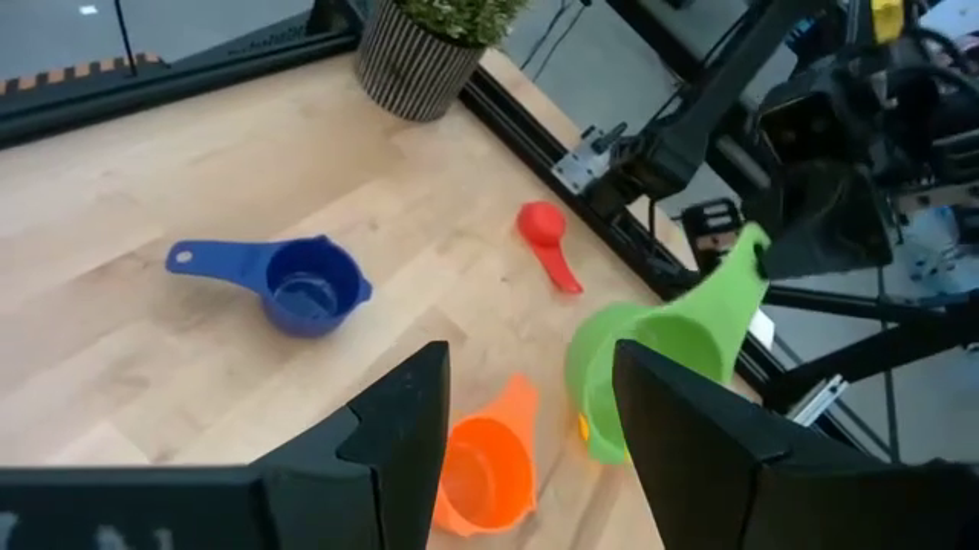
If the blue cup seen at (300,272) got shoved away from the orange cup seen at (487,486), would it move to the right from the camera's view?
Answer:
no
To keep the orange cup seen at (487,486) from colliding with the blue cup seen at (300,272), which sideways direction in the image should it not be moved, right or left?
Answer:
left
